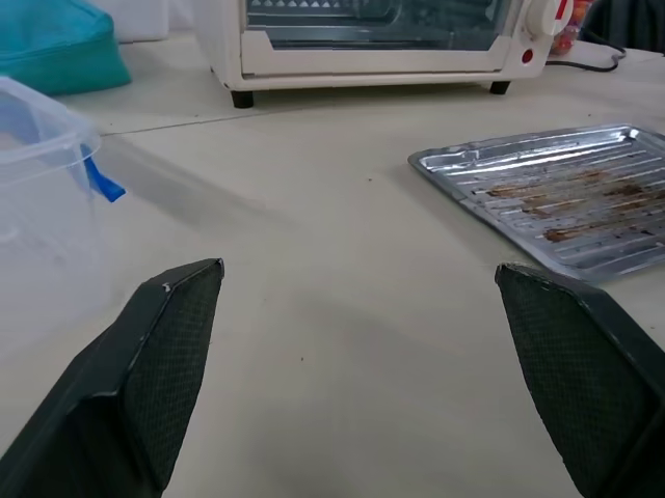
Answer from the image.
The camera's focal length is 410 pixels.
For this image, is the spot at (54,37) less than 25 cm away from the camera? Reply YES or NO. NO
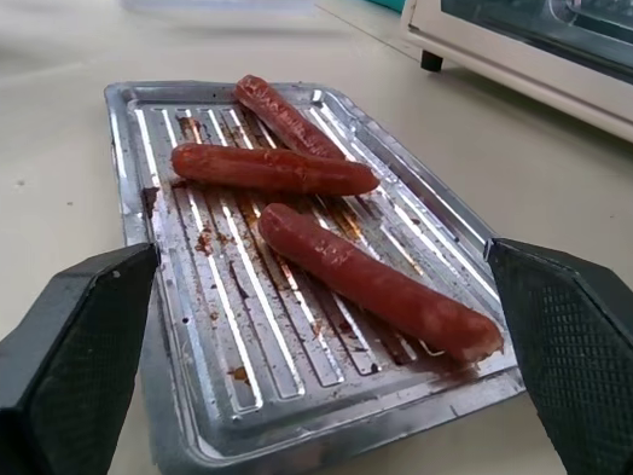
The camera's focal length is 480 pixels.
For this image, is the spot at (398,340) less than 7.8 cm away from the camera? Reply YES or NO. NO
